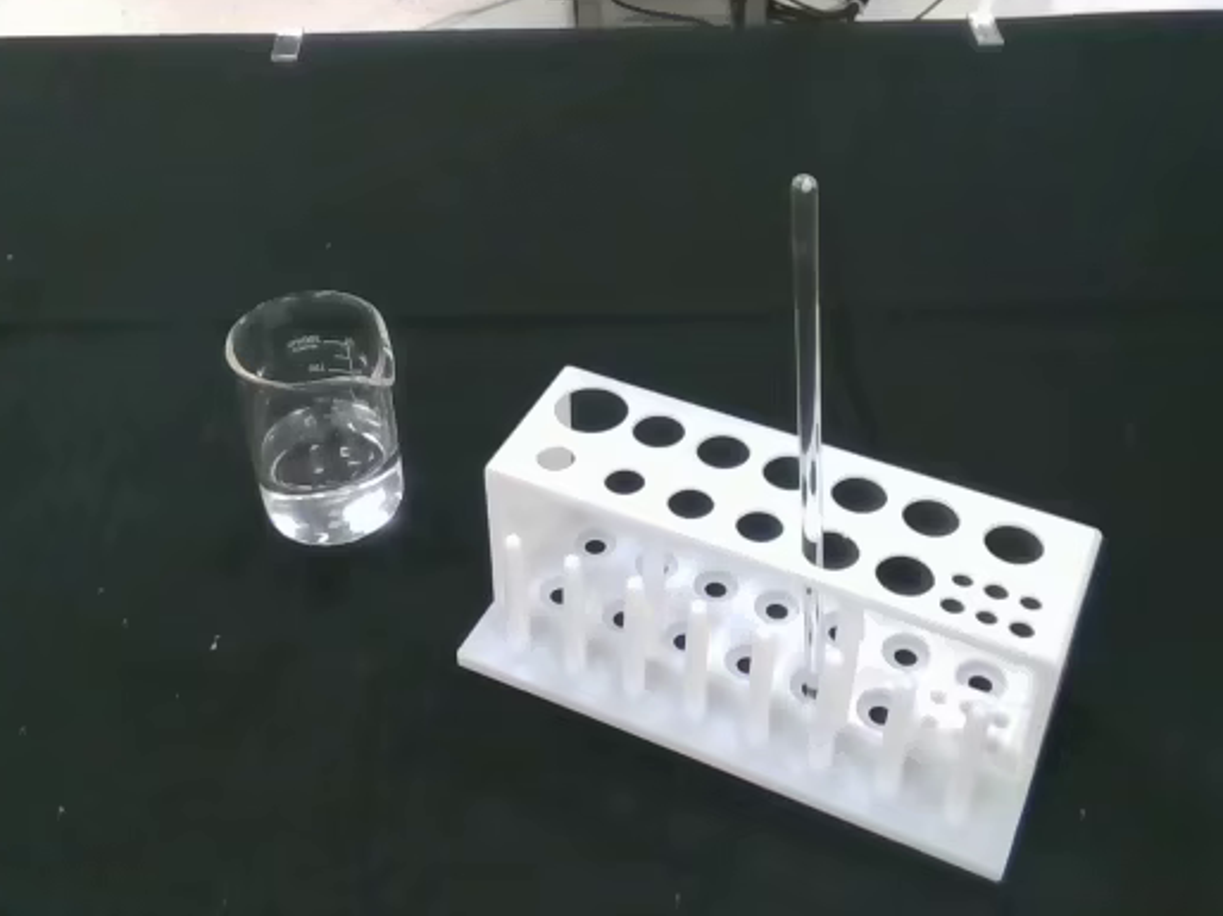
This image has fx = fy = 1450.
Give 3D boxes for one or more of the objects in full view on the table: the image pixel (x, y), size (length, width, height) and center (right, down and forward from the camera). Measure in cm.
white test tube rack: [653, 576], [22.7, 11.1, 9.2], [6.2, 5.7, 58.4] cm
glass beaker: [315, 372], [6.9, 6.6, 9.8], [-13.0, -1.5, 65.7] cm

